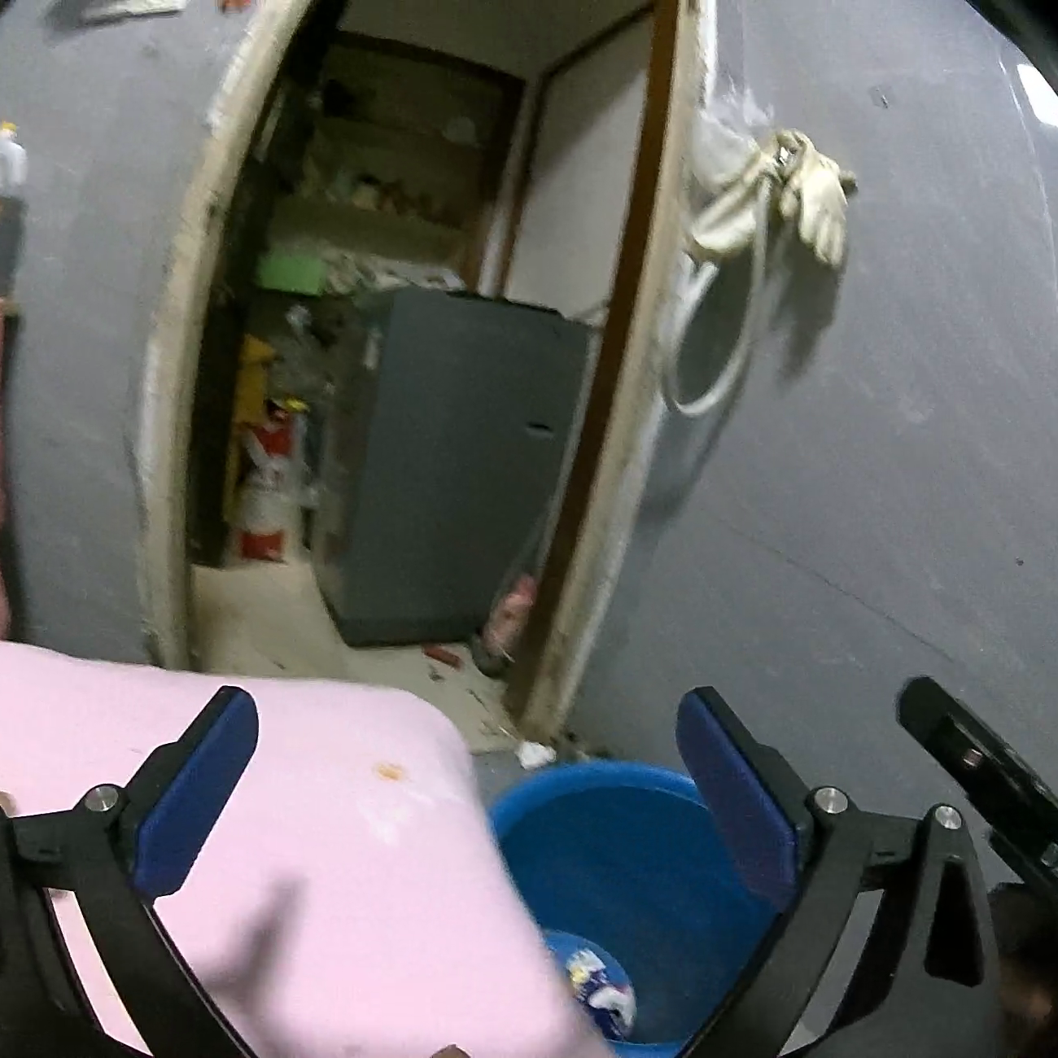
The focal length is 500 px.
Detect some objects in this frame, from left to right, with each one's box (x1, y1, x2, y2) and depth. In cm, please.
- dark gray washing machine: [313, 288, 591, 645]; 104.4 cm
- blue plastic tub: [491, 762, 775, 1058]; 39.1 cm
- white hose: [661, 177, 775, 418]; 65.7 cm
- white glove: [688, 146, 775, 262]; 54.6 cm

